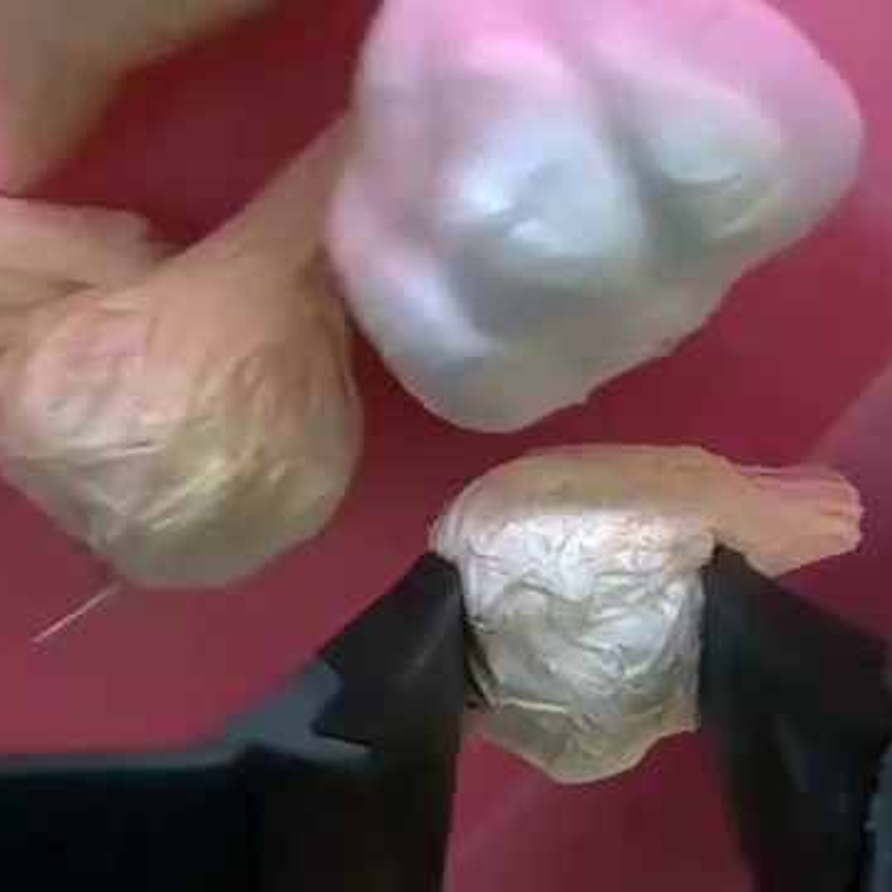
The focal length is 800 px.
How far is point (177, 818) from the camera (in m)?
0.03
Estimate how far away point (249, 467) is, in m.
0.10
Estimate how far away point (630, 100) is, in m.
0.07
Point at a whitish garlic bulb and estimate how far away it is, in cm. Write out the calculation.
Pixel: (578, 536)
Edge pixels: (625, 446), (696, 720)
Apparent span = √((696 - 625)² + (720 - 446)²) = 283 px
Physical span ≈ 3.7 cm
Depth = focal length × physical span / apparent span = 800 × 3.7 / 283 = 10.5 cm
